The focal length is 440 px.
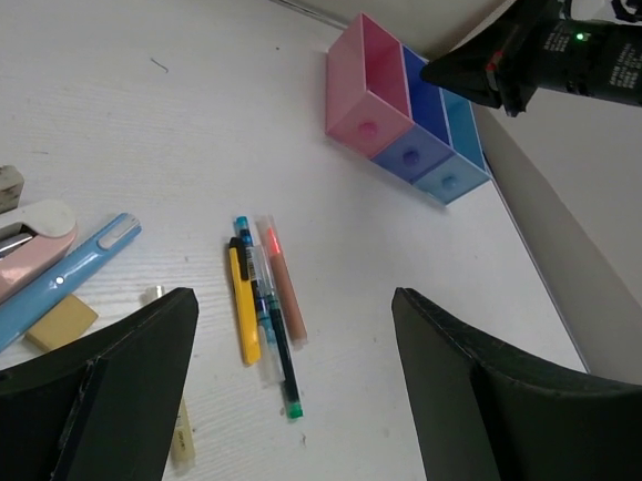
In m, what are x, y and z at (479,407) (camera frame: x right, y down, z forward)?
(0.027, 0.028, 0.074)

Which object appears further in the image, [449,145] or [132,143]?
[449,145]

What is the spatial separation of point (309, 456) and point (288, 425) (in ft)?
0.091

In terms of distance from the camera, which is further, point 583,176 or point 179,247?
point 583,176

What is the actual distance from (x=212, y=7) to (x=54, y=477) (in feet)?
1.732

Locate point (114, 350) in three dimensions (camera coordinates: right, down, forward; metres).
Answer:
(-0.043, 0.023, 0.088)

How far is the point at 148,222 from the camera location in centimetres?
32.3

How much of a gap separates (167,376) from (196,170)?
0.929 ft

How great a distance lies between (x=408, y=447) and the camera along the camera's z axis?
38.2cm

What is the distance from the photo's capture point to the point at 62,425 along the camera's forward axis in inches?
2.66

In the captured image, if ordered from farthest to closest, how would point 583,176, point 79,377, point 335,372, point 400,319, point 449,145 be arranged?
point 583,176, point 449,145, point 335,372, point 400,319, point 79,377

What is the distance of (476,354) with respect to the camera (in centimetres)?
8.6

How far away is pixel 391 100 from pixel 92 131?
36.4cm

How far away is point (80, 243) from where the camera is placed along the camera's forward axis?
0.931 feet

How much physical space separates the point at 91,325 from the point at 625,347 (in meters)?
0.783

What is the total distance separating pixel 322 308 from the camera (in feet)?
1.288

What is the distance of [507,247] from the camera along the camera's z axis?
0.700m

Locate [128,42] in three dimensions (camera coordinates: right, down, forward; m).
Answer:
(-0.175, -0.179, 0.389)

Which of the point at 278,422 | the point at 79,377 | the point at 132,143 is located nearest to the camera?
the point at 79,377

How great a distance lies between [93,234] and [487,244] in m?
0.546

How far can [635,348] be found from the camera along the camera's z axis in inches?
27.35

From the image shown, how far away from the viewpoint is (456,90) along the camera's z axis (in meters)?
0.433

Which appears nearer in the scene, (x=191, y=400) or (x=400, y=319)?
(x=400, y=319)
